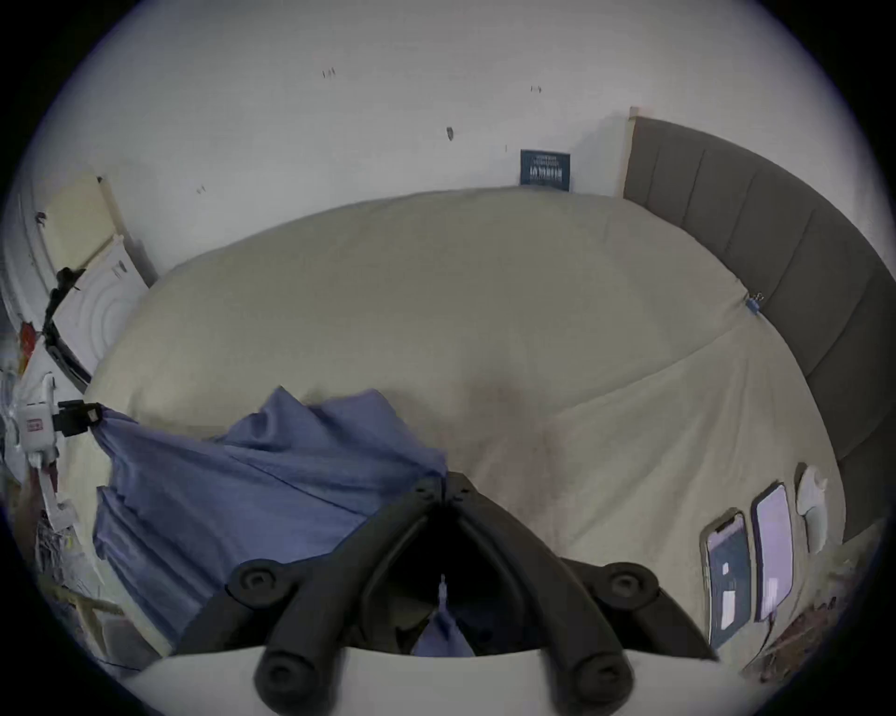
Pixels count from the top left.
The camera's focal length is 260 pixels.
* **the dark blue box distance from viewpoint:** 68.8 centimetres
